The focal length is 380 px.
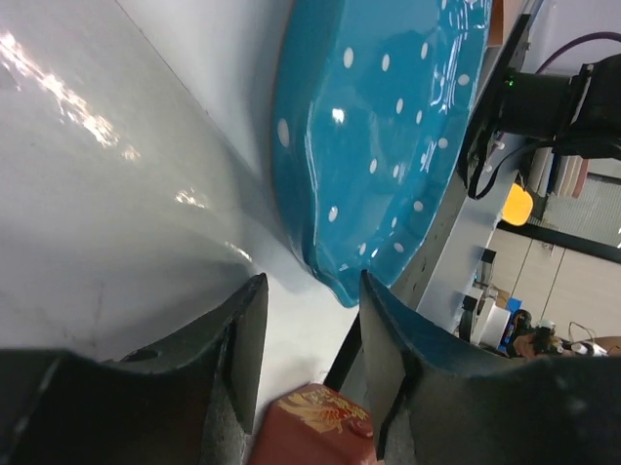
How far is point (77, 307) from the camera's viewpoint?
0.095m

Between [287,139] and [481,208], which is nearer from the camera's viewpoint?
[287,139]

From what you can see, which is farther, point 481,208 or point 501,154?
point 481,208

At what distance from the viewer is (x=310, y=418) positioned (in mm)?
193

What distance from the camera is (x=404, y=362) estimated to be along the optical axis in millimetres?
70

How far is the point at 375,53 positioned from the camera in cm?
15.9

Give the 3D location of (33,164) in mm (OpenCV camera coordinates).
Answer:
(-56, -14, 77)

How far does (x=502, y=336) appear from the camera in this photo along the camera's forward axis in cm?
99.0

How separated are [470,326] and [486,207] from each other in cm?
31.5

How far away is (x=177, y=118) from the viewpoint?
0.102m

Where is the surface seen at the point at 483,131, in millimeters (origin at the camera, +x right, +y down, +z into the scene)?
(179, -105, 391)

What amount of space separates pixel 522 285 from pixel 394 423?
420.8cm

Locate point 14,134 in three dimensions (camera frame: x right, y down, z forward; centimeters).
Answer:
(-5.7, -1.9, 7.3)

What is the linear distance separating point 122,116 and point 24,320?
0.051 metres

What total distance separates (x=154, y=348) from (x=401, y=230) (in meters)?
0.198

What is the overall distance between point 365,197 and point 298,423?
11.8 centimetres

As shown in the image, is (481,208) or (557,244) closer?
(481,208)

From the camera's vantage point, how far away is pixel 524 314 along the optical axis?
1.011 metres

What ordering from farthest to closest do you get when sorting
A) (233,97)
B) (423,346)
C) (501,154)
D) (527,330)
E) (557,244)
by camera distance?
(557,244), (527,330), (501,154), (233,97), (423,346)

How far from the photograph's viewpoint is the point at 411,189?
0.254m

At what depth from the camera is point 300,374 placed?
0.221 m

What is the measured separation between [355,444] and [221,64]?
17.4cm

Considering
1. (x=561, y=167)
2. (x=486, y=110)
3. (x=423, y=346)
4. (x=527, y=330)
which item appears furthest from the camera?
(x=527, y=330)
